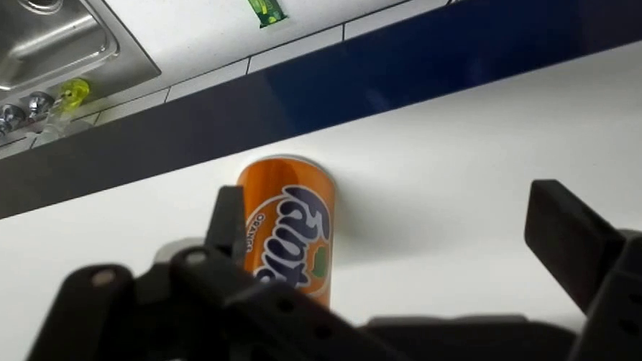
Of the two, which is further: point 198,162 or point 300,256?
point 198,162

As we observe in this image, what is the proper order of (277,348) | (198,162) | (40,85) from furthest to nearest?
(40,85), (198,162), (277,348)

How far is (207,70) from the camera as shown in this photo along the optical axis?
104.7cm

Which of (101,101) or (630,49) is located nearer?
(630,49)

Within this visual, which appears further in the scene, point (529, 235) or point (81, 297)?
point (529, 235)

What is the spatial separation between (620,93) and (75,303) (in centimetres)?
24.1

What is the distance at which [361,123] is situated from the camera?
0.868 ft

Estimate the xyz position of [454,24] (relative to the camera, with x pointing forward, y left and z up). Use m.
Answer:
(0.277, -0.070, 0.082)

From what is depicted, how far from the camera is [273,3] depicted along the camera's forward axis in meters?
0.92

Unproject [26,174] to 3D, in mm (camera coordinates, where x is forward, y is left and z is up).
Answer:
(374, 216, 4)

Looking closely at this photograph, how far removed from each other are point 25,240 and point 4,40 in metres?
0.92

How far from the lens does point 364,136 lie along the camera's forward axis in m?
0.27

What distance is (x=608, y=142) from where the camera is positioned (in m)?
0.27

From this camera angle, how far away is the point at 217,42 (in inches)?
39.09

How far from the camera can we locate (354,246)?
0.36 metres

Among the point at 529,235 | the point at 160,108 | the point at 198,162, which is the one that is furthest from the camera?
the point at 160,108

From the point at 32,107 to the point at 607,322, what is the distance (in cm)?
125.5

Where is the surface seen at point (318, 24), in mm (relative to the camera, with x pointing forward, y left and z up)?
(952, 6, 287)

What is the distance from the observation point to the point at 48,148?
1.272 ft

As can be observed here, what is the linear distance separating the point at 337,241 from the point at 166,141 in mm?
129

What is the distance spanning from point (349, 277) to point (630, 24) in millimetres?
240

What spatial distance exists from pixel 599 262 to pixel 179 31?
959mm

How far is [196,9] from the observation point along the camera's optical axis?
93.9 centimetres
